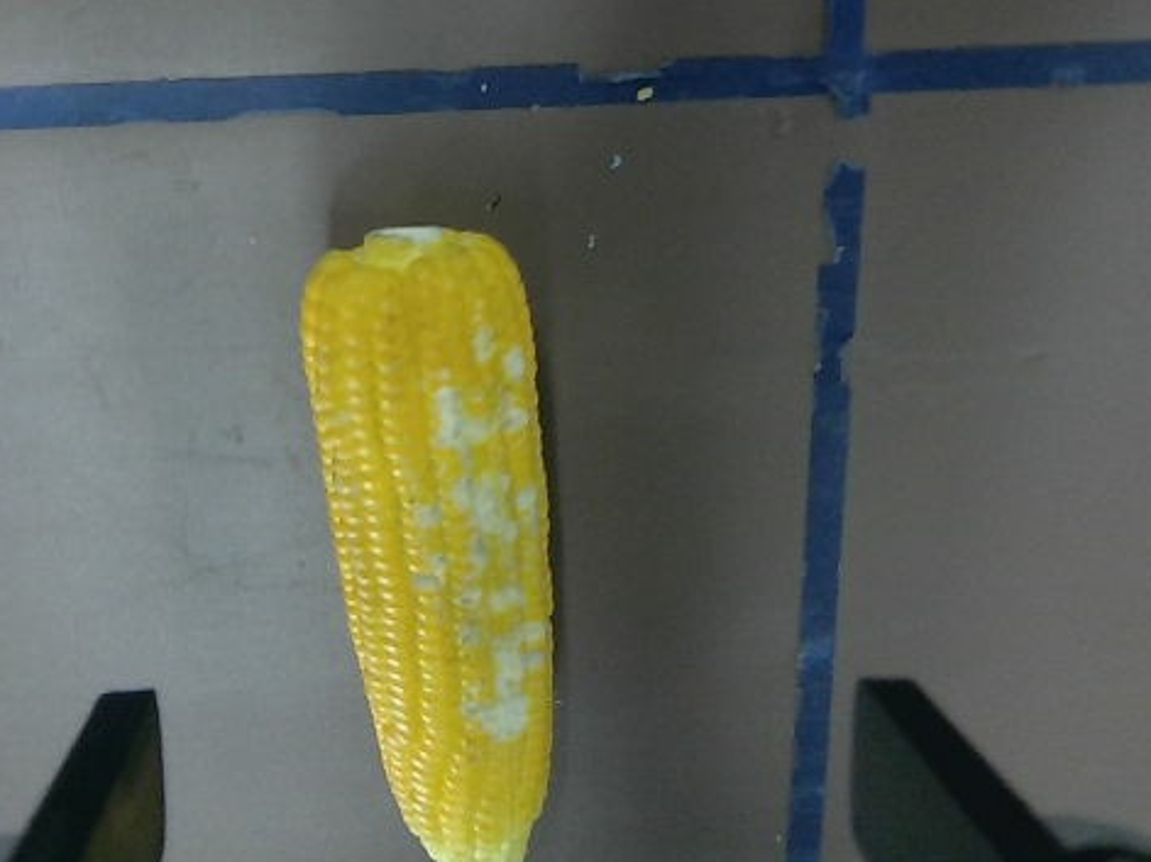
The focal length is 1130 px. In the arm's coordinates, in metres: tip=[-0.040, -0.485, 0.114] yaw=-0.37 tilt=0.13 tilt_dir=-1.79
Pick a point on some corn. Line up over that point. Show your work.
Corn: at (416, 333)
Spot straight below the gripper: (462, 480)
Offset right in the image ≈ -0.009 m
Offset up in the image ≈ 0.032 m
Image right, in the arm's axes = (cos(yaw), sin(yaw)) = (cos(-0.37), sin(-0.37)) = (0.932, -0.362)
Image up, in the arm's axes = (-sin(yaw), cos(yaw)) = (0.362, 0.932)
Move = offset right × image right + offset up × image up = -0.009 × (0.932, -0.362) + 0.032 × (0.362, 0.932) = (0.003, 0.033) m
Target = tip + move = (-0.040, -0.485) + (0.003, 0.033) = (-0.037, -0.452) m
Distance to move = √(0.003² + 0.033²) = 0.033 m
Already lined up (within 0.02 m)? 0.033 ≥ 0.02, so no
